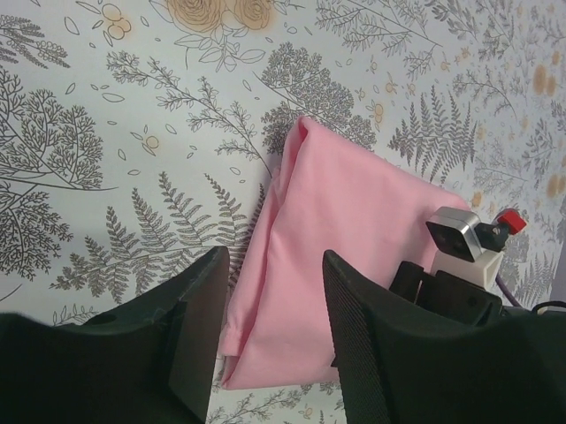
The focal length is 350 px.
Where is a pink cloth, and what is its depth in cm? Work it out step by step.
Pixel: (337, 198)
Edges: (264, 386), (383, 161)
Size in the image = √((383 - 264)² + (386 - 161)²) = 255 px
Real size ≈ 20.5 cm
Distance from the camera = focal length × real size / size in the image = 350 × 20.5 / 255 = 28.1 cm
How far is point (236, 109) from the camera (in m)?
0.236
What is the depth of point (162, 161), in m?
0.214
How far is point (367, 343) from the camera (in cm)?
7.5
